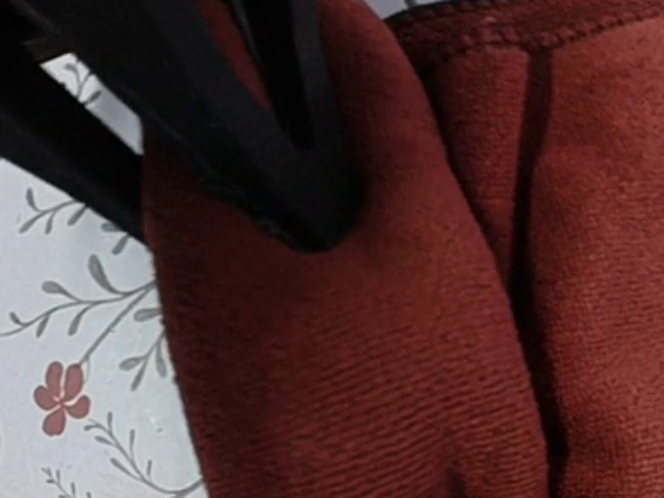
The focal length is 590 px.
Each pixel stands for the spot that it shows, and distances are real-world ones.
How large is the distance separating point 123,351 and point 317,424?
0.235 ft

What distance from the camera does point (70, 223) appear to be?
143 millimetres

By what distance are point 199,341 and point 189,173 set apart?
0.026 metres

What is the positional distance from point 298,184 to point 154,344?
6.4 cm

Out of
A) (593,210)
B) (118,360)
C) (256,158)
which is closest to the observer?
(256,158)

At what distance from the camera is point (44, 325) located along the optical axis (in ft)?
0.452

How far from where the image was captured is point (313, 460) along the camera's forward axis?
0.248 feet

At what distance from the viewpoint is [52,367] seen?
0.134 m

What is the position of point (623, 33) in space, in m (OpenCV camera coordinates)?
(0.064, -0.048, 0.114)

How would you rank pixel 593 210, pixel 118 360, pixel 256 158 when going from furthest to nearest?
pixel 118 360, pixel 593 210, pixel 256 158

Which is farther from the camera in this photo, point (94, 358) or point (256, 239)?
point (94, 358)

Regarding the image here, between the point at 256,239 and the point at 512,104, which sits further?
the point at 512,104

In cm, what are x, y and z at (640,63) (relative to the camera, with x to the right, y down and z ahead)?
(6.6, -4.0, 11.0)

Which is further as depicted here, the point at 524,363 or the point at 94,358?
the point at 94,358

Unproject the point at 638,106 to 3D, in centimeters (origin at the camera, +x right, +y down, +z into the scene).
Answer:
(6.2, -2.9, 10.7)

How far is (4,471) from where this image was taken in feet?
0.426

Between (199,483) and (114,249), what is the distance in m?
0.060

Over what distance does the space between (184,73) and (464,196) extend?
0.057 meters

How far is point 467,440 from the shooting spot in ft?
0.276

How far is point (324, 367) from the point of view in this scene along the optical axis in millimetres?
81

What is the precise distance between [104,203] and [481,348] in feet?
0.218

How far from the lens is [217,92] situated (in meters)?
0.076

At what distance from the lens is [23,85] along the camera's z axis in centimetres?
8.7
